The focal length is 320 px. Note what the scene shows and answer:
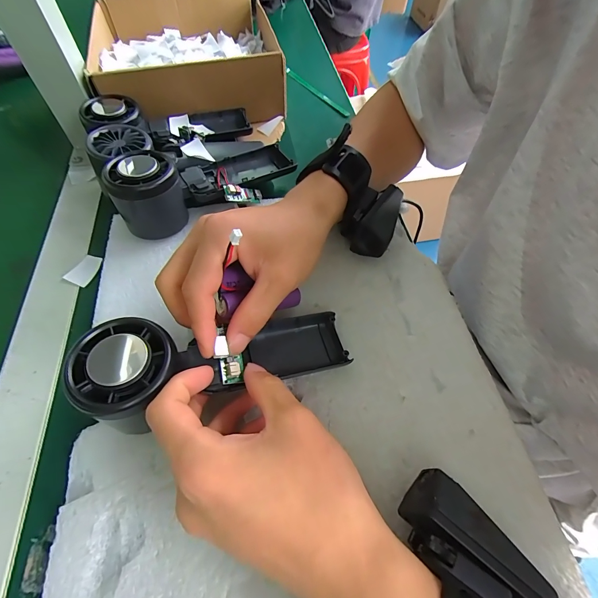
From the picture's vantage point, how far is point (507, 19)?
21.3 centimetres

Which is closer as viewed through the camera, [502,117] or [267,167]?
[502,117]

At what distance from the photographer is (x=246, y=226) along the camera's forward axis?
0.187 m

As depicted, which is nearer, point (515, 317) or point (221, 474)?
point (221, 474)

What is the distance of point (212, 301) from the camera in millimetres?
184

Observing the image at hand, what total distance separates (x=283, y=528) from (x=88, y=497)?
0.131m

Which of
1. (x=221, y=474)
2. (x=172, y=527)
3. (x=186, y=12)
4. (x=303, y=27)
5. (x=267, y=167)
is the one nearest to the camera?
(x=221, y=474)

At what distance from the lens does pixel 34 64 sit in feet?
0.962

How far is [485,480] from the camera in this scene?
19.2cm

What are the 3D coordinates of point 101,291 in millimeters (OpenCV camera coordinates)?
(-158, -6, 258)

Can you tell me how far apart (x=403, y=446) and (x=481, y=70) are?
27.9 centimetres

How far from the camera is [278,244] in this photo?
0.648 ft

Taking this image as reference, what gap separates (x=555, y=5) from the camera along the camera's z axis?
19.8 centimetres

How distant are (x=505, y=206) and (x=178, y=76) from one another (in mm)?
337

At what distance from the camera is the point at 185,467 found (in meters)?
0.135

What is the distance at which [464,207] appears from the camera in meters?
0.321

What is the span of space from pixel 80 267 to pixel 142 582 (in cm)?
23.5

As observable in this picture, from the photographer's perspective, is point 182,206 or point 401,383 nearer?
point 401,383

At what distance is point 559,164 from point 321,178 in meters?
0.154

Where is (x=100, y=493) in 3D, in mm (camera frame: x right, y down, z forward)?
(-115, 113, 187)

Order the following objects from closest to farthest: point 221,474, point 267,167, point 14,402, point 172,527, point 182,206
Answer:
point 221,474
point 172,527
point 14,402
point 182,206
point 267,167

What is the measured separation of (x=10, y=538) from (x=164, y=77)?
39.5 centimetres

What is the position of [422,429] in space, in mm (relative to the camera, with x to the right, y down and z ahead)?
(81, 85, 211)
